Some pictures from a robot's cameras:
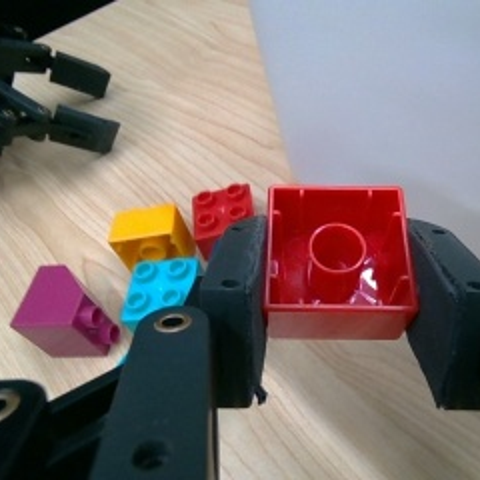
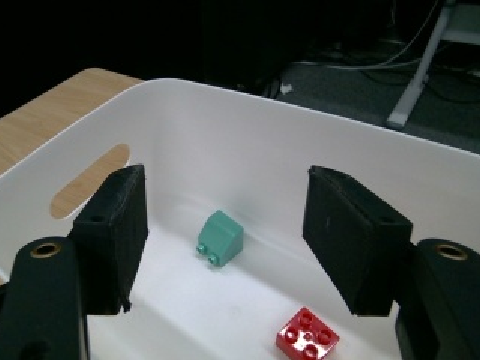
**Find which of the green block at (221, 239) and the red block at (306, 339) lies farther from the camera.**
The green block

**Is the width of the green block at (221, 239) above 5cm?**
No

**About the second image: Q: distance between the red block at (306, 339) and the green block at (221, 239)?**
Approx. 10.2cm

